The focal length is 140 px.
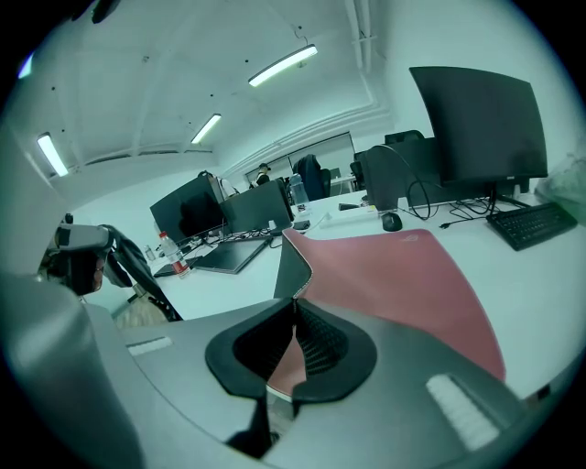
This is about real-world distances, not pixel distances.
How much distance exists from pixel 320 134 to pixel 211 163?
12.603ft

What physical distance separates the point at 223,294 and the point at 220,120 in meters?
4.46

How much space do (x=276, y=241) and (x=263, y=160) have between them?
3.99m

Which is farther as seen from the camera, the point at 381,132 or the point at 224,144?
the point at 224,144

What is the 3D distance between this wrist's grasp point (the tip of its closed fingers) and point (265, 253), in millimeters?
418

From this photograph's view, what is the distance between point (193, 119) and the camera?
2.37 meters

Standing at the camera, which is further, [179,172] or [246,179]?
[246,179]

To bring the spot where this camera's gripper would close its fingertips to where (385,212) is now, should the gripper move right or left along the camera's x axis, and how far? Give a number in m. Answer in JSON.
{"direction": "right", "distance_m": 0.343}

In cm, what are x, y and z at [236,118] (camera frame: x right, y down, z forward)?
(-162.3, -313.5, 303.5)

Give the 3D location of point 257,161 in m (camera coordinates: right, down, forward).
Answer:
(-1.120, -2.091, 3.818)

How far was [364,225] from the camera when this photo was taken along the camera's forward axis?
17.81 inches

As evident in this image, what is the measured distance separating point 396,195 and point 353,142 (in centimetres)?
320.4

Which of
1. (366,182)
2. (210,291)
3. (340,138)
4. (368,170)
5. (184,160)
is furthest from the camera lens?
(184,160)

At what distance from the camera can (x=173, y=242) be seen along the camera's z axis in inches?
19.03

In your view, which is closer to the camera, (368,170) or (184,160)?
(368,170)

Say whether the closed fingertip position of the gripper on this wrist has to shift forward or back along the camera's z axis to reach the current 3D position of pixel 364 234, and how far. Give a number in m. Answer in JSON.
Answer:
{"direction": "forward", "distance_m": 0.297}

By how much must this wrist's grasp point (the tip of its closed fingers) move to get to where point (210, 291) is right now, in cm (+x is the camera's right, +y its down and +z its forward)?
(-25.9, 13.8, 26.5)

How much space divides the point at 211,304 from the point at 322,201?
1.01 metres

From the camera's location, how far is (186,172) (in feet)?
11.18

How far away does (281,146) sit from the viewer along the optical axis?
3.22 meters

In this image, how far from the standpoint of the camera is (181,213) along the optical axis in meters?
0.80

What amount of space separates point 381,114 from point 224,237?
12.104 feet

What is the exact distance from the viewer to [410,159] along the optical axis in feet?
1.16

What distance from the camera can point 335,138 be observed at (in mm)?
2962

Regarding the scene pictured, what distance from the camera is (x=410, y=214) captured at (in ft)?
1.30

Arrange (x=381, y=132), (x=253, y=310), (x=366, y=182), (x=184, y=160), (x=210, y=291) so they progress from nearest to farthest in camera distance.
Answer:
(x=253, y=310)
(x=210, y=291)
(x=366, y=182)
(x=381, y=132)
(x=184, y=160)

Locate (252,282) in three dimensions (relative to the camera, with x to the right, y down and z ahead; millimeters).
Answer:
(-120, 145, 363)
